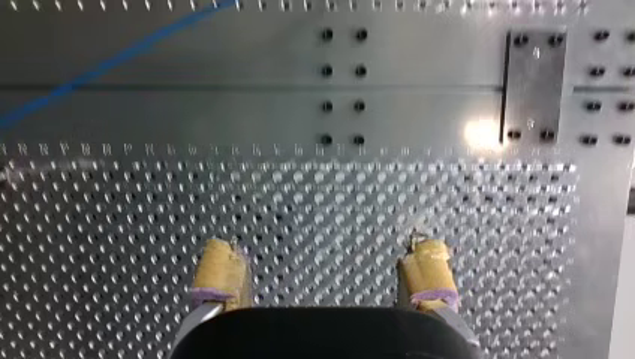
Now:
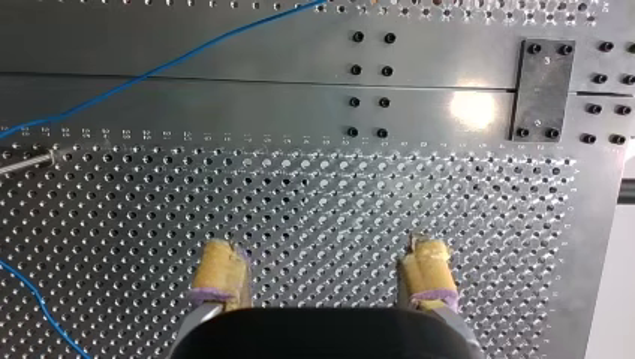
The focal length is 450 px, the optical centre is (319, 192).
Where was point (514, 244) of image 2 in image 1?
[513, 262]
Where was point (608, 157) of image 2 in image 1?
[612, 161]
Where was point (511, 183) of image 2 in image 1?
[505, 193]
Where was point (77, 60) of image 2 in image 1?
[29, 71]
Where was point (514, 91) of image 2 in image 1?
[502, 90]
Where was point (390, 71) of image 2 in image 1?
[363, 71]
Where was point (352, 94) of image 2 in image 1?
[324, 98]
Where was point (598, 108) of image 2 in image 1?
[597, 105]
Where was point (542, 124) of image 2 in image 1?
[536, 126]
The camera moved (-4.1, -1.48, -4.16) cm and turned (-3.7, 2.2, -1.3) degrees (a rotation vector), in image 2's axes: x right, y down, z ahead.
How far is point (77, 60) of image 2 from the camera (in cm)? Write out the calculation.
Match in image 1: (29, 71)
Lens distortion: small
With the camera's turn undone = (29, 71) rotated by (3.7, -2.2, 1.3) degrees = (1, 28)
Shift in x = 1 − 77 = -76 px
Pixels from centre = 1 − 319 = -318 px
Depth = (focal length × move right − pixels from centre × move ahead) ÷ shift = (450 × (-4.1) − (-318) × (-4.16)) ÷ (-76) = (-1845 − 1322.88) ÷ (-76) = -3167.88 ÷ (-76) = 41.7 cm
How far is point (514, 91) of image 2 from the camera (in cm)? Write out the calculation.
Match in image 1: (502, 90)
Lens distortion: small
With the camera's turn undone = (502, 90) rotated by (3.7, -2.2, 1.3) degrees = (488, 65)
Shift in x = 488 − 514 = -26 px
Pixels from centre = 488 − 319 = 169 px
Depth = (focal length × move right − pixels from centre × move ahead) ÷ shift = (450 × (-4.1) − 169 × (-4.16)) ÷ (-26) = (-1845 − (-703.04)) ÷ (-26) = -1141.96 ÷ (-26) = 43.9 cm
